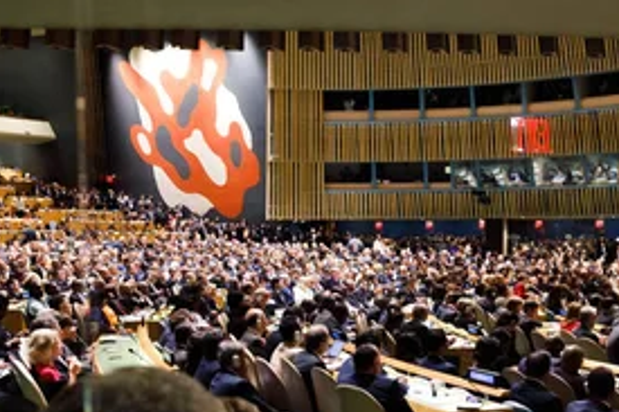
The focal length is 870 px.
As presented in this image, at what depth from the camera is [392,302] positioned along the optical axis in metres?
11.6

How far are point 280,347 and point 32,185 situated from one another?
79.2ft

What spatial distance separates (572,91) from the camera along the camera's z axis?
2530 cm

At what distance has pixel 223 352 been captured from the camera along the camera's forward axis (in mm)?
5336

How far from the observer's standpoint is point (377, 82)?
2784 cm

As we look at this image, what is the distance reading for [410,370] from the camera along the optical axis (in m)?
6.43

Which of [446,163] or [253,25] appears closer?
[253,25]

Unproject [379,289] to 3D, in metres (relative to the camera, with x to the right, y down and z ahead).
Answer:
(1.28, 1.53, 15.71)

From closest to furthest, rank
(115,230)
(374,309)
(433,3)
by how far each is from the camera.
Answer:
(433,3), (374,309), (115,230)

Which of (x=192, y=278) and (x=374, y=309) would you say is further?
(x=192, y=278)

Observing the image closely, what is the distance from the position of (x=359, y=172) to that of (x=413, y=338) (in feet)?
70.0

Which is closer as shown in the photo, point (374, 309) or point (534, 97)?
point (374, 309)

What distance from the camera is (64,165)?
31.9 metres

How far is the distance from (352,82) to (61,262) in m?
13.8

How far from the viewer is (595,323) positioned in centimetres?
966

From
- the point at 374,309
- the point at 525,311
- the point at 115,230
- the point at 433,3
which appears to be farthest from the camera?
the point at 115,230

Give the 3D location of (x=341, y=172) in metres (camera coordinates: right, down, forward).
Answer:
(1.06, -1.07, 28.68)

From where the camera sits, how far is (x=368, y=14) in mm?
4474

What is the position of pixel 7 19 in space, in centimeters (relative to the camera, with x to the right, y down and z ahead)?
(-149, -92, 456)

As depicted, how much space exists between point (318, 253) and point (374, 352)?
1752 centimetres

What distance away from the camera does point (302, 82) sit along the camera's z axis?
28378 millimetres

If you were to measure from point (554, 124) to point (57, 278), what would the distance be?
631 inches

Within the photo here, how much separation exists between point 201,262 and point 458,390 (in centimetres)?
1364
